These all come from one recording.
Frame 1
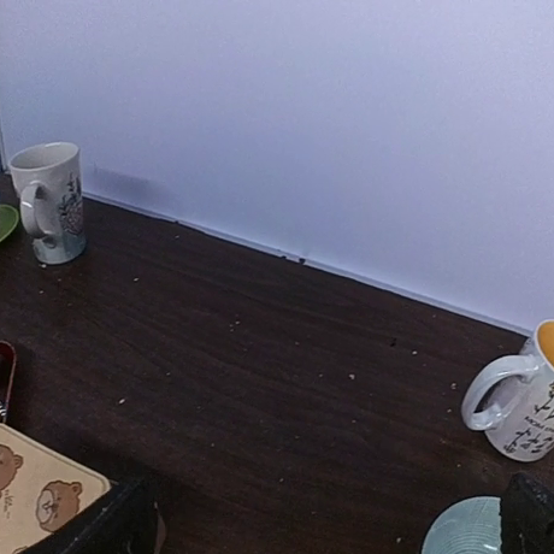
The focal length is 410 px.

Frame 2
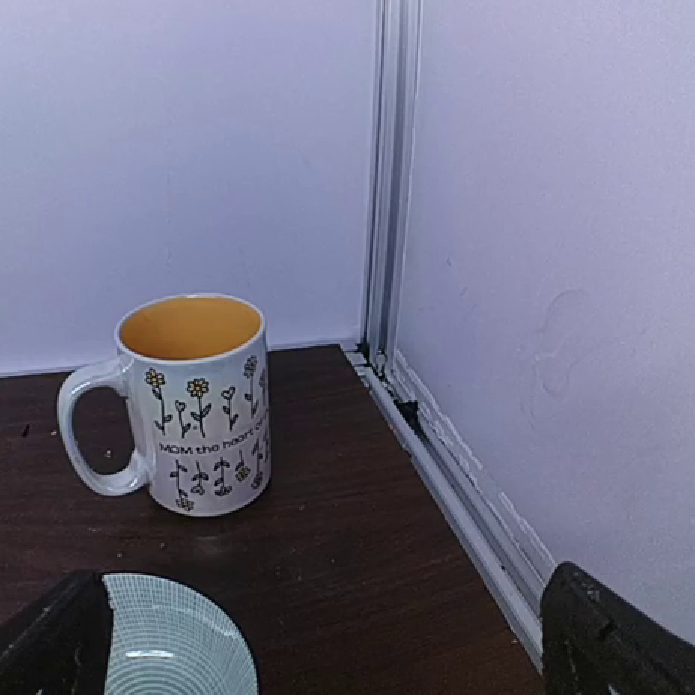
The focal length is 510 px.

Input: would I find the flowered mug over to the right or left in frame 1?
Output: right
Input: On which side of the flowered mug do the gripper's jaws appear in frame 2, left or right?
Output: right
